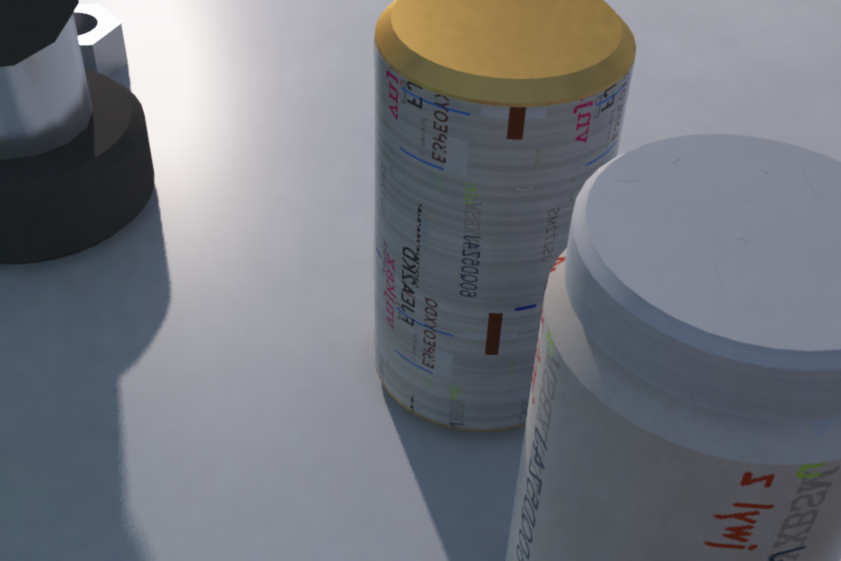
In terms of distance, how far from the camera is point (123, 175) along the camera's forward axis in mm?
373

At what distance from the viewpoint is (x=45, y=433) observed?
314 millimetres

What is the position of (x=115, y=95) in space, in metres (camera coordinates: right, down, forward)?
(-0.115, -0.069, 0.393)

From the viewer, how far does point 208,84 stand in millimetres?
469

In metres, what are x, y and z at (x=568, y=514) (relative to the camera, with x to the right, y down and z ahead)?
(0.027, 0.043, 0.192)

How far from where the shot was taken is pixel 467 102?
242 mm

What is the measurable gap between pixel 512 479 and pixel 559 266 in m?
0.13

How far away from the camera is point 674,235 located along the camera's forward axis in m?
0.17

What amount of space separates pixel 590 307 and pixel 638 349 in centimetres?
1.1

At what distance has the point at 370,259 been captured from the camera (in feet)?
1.25

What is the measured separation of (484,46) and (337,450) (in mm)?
130

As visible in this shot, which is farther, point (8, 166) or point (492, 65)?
point (8, 166)

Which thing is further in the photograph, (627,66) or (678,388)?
(627,66)

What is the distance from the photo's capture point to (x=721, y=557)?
17.7 centimetres

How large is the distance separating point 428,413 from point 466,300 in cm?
5.0

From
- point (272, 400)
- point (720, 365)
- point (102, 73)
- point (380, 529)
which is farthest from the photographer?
point (102, 73)

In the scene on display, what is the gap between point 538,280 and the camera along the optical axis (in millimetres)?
278
